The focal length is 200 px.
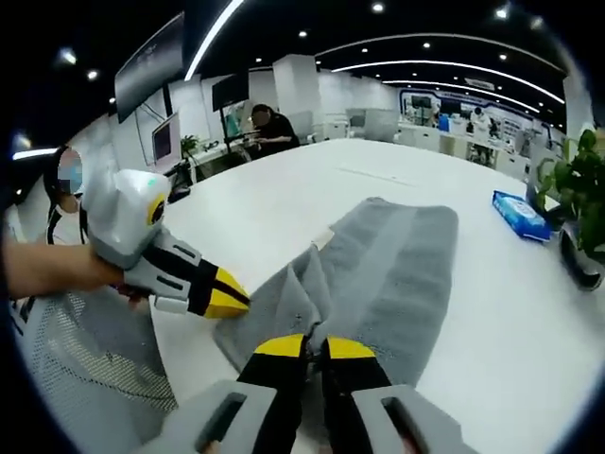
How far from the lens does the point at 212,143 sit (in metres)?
2.608

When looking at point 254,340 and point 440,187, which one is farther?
point 440,187

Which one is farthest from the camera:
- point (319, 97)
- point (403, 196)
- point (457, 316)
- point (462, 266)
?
point (319, 97)

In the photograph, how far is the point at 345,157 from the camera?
0.731 metres

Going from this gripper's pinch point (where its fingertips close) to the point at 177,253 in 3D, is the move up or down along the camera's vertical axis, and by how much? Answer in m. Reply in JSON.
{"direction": "up", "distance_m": 0.045}

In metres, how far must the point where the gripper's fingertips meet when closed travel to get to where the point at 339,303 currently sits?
0.057

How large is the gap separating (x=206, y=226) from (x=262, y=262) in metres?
0.205

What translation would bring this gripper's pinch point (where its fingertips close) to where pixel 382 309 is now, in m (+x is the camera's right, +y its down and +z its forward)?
(0.054, 0.006, 0.040)

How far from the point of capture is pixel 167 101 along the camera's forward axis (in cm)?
58.3

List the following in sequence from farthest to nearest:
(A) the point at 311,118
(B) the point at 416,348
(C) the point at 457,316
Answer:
1. (A) the point at 311,118
2. (C) the point at 457,316
3. (B) the point at 416,348

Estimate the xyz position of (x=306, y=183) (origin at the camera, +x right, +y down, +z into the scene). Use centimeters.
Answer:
(-1.2, -15.3, 50.6)

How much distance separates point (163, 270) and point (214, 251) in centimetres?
15.3

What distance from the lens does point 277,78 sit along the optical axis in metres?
3.112

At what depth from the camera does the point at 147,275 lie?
0.412ft

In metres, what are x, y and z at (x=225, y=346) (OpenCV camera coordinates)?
(-0.086, 0.104, 0.167)

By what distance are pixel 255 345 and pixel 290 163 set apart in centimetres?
70.7

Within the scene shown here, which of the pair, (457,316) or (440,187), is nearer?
(457,316)

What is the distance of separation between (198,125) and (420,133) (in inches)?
158.06

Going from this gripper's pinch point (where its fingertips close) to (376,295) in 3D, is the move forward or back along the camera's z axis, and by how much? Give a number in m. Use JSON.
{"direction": "forward", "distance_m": 0.055}

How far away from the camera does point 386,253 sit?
9.07 inches

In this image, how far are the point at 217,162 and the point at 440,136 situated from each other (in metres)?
2.697

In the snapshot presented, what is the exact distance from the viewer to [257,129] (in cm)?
192.1

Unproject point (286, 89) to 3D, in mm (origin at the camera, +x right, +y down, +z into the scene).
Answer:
(-496, -3116, 3165)

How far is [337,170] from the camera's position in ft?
1.912

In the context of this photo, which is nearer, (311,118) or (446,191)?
(446,191)

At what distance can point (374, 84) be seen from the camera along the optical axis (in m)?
4.864

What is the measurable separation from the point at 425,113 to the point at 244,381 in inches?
250.31
